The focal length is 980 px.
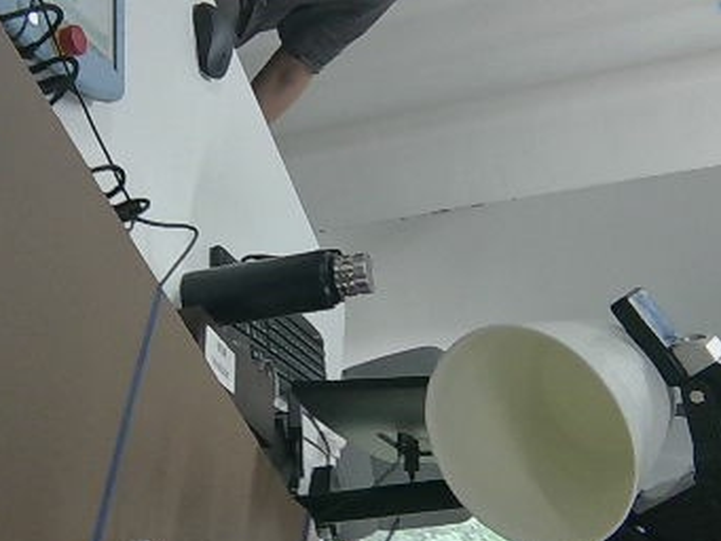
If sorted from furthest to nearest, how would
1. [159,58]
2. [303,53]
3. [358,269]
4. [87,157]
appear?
1. [303,53]
2. [159,58]
3. [358,269]
4. [87,157]

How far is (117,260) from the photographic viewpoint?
79.4cm

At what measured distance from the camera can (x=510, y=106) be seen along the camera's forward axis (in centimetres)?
265.2

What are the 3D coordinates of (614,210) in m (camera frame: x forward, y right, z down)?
(2.446, 0.613, -0.145)

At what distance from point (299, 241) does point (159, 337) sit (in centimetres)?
84.3

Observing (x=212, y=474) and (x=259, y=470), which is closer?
(x=212, y=474)

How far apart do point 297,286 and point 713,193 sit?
1.573m

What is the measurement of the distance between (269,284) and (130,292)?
33.6cm

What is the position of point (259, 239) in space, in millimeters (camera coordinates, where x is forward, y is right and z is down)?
(1470, -152, -46)

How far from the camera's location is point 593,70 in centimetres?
258.7

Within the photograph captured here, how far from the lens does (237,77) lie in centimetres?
148.9

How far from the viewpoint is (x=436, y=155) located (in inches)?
102.72

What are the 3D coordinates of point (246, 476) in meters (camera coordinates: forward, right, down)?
(0.991, -0.116, 0.211)

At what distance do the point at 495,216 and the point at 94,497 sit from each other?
6.181ft

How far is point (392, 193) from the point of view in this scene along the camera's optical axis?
256.9 cm

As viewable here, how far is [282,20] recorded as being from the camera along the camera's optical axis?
181.1 cm

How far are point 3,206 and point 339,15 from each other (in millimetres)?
1223

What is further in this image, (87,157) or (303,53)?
(303,53)

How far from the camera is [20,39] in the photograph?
0.837 m

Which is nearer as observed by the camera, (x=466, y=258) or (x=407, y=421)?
(x=407, y=421)

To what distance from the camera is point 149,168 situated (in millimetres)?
1131

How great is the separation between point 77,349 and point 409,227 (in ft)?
6.060

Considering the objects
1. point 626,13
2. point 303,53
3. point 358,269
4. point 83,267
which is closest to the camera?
point 83,267
